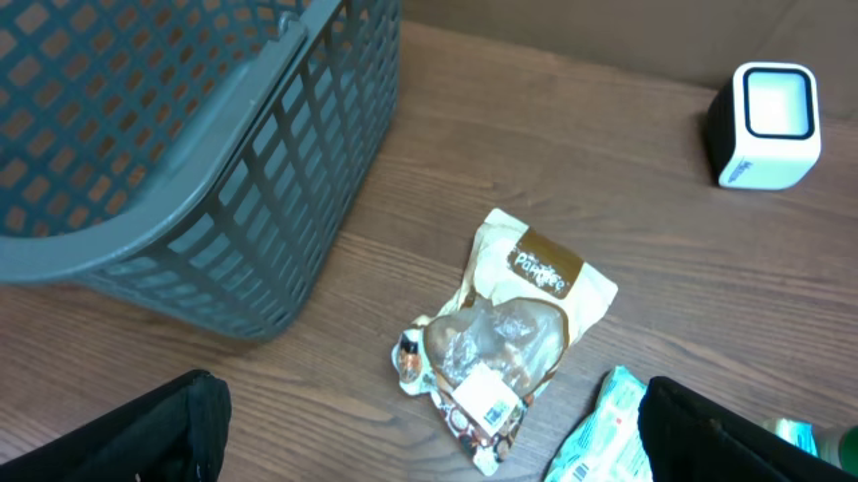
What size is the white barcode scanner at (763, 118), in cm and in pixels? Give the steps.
Real size ≈ 14.0 cm
Edges: (763, 63), (763, 189)
Apparent size = 189 - 63 = 126 px
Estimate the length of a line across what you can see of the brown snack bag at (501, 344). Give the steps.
Real size ≈ 12.2 cm
Edges: (444, 305), (550, 378)
Apparent size = √((550 - 444)² + (378 - 305)²) = 129 px
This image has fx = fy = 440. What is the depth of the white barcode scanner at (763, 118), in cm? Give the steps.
Depth = focal length · real size / apparent size = 440 · 14.0 / 126 = 48.9 cm
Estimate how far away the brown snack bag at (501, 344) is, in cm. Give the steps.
Depth = focal length · real size / apparent size = 440 · 12.2 / 129 = 41.6 cm
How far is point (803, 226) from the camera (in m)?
0.49
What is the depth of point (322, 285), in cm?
46.0
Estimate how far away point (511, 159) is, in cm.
53.8
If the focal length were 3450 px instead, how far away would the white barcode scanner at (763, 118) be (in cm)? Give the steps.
Depth = focal length · real size / apparent size = 3450 · 14.0 / 126 = 383.3 cm
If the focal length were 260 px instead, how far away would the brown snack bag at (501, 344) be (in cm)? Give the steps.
Depth = focal length · real size / apparent size = 260 · 12.2 / 129 = 24.6 cm
